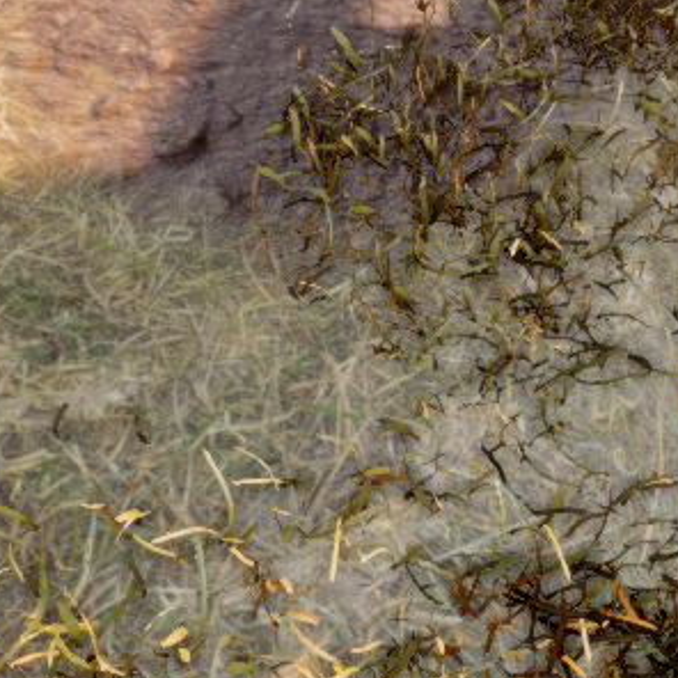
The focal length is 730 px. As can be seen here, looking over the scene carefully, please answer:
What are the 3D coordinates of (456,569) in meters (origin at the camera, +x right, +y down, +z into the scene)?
(0.49, 0.92, 2.93)

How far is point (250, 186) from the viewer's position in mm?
3755

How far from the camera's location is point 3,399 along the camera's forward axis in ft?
10.1

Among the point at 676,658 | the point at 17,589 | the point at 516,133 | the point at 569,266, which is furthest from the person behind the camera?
the point at 516,133

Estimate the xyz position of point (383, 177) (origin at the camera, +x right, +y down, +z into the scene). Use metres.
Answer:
(0.26, -0.87, 3.90)

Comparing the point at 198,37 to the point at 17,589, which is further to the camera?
the point at 198,37

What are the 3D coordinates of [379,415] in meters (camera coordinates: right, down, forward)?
(0.20, 0.33, 3.24)

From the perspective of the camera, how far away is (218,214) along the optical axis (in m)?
3.65

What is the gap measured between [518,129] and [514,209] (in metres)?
0.64

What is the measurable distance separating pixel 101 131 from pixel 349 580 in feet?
8.22

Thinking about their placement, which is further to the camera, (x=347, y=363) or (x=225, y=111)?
(x=225, y=111)

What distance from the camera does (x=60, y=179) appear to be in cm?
367

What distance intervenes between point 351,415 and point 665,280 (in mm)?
2056

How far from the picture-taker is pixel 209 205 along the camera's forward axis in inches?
145

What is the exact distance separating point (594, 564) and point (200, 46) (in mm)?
3416

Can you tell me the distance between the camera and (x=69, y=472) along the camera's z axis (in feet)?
9.66

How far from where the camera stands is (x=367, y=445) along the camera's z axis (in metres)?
3.17

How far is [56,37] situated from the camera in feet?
13.6

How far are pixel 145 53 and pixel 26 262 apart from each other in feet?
4.82

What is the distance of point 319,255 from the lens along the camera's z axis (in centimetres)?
359

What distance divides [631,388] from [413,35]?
254cm

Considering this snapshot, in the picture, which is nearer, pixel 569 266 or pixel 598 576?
pixel 598 576

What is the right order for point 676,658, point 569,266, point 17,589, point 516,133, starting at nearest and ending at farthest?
point 17,589, point 676,658, point 569,266, point 516,133
